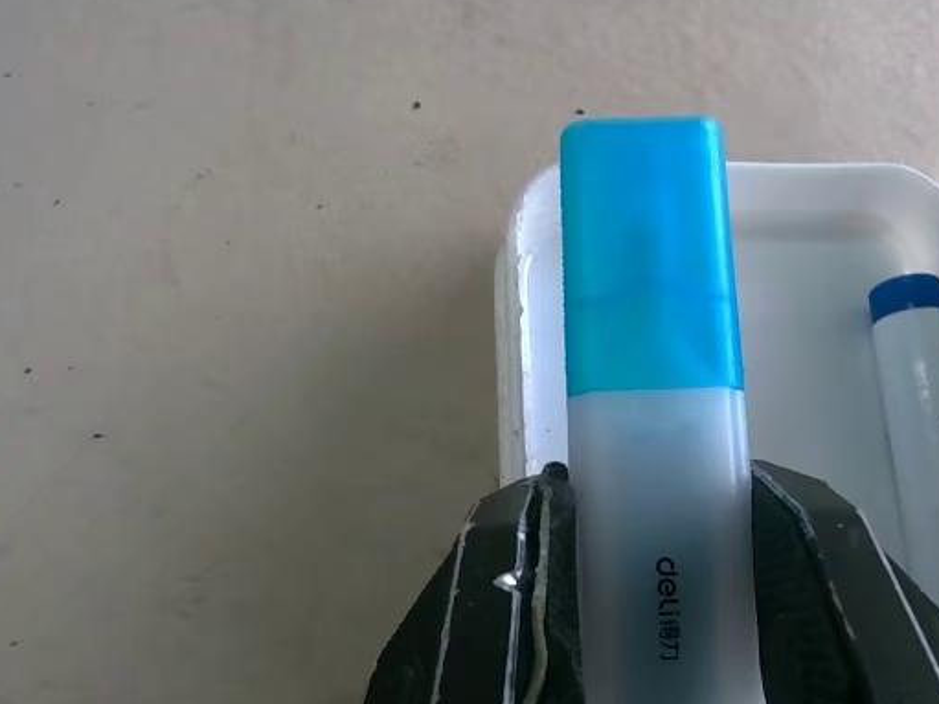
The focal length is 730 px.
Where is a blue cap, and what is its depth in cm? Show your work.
Position in the image: (645, 204)
Endpoints: (565, 259), (732, 252)
Size in the image = √((732 − 565)² + (259 − 252)²) = 167 px
Physical size ≈ 2.2 cm
Depth = focal length × physical size ÷ size in the image = 730 × 2.2 ÷ 167 = 9.6 cm
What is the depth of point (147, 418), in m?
0.132
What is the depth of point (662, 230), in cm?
9.3
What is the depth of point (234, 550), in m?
0.125
